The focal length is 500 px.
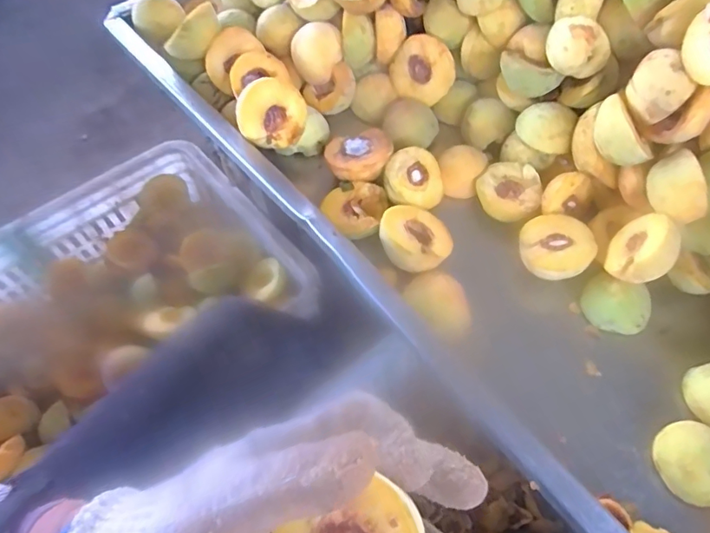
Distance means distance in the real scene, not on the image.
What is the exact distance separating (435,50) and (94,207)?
1.715 feet

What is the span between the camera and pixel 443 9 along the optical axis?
547 mm

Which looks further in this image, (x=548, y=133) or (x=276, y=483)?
(x=548, y=133)

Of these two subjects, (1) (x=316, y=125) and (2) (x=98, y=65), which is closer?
(1) (x=316, y=125)

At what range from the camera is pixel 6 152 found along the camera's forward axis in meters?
1.229

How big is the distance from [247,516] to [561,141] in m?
0.451

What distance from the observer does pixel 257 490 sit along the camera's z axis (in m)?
0.184

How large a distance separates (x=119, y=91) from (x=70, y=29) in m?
0.284

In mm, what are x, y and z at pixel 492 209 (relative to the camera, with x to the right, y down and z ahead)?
(142, -59, 508)

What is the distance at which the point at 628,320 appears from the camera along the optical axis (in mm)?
427

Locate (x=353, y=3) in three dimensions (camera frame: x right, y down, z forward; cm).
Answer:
(-0.1, -27.7, 53.4)

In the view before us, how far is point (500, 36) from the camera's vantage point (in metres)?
0.534

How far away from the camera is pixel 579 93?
478mm

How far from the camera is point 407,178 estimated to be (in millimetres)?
514

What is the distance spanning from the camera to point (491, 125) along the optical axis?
0.546 metres

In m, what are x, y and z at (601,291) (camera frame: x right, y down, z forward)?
(0.225, 0.022, 0.443)

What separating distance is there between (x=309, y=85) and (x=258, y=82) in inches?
4.34

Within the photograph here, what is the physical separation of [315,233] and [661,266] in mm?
301

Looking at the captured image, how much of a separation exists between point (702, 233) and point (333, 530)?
0.405 meters

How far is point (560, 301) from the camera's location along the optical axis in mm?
475

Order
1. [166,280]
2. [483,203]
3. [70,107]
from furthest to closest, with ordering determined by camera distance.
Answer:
[70,107], [166,280], [483,203]

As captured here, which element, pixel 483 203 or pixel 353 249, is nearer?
pixel 353 249

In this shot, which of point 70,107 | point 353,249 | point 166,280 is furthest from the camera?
point 70,107
